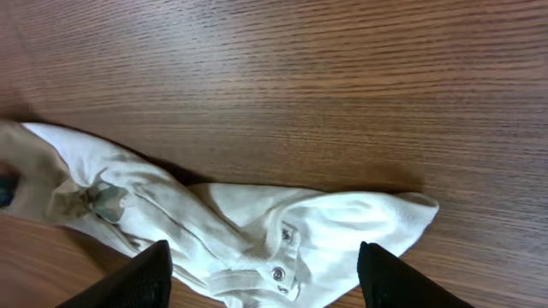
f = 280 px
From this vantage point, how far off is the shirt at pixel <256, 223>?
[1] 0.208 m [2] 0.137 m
[1] 0.208 m
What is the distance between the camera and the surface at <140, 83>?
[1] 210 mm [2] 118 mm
[1] 210 mm
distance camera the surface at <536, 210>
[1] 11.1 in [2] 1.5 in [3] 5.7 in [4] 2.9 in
[3] 5.7 in
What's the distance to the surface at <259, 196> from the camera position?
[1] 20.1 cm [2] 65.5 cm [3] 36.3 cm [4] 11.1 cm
[1] 20.1 cm
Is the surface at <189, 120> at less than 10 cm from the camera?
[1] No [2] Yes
[1] No
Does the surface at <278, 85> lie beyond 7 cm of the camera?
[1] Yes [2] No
[1] Yes
